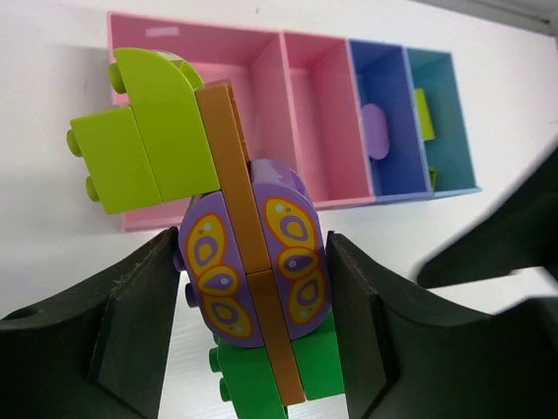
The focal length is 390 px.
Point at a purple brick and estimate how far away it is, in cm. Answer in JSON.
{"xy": [376, 131], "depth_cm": 42.9}
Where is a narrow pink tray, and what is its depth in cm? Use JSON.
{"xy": [317, 103], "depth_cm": 43.6}
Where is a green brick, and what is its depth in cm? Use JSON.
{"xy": [332, 370], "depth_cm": 14.8}
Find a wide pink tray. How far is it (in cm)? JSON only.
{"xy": [210, 48], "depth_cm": 36.4}
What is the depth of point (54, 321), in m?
0.07
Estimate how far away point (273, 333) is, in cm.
14.0
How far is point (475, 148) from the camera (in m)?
0.55
